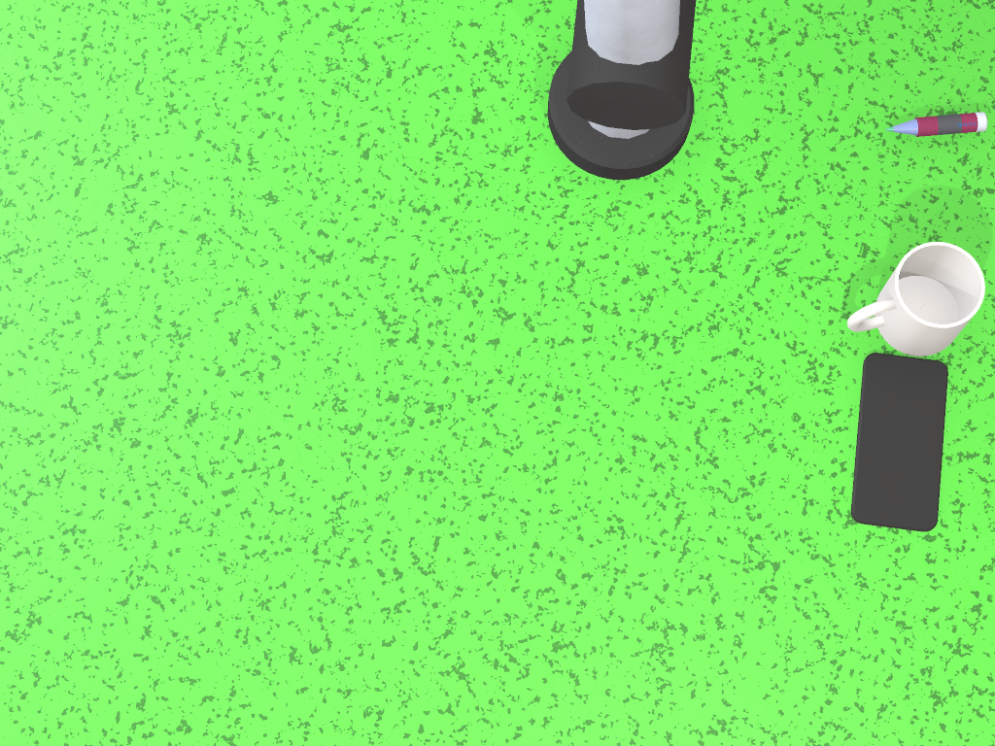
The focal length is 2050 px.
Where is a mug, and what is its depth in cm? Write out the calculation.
Location: (928, 295)
Opposite edges: (888, 343), (969, 253)
Apparent size = √((969 - 888)² + (343 - 253)²) = 121 px
Real size ≈ 10.7 cm
Depth = focal length · real size / apparent size = 2050 · 10.7 / 121 = 181.3 cm
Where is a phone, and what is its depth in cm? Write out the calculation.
Location: (900, 442)
Opposite edges: (893, 528), (907, 357)
Apparent size = √((907 - 893)² + (528 - 357)²) = 172 px
Real size ≈ 15.3 cm
Depth = focal length · real size / apparent size = 2050 · 15.3 / 172 = 182.4 cm
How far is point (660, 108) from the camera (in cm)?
169.6
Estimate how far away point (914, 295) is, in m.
1.808
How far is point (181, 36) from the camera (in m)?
1.866
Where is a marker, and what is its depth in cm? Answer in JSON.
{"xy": [943, 124], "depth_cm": 183.8}
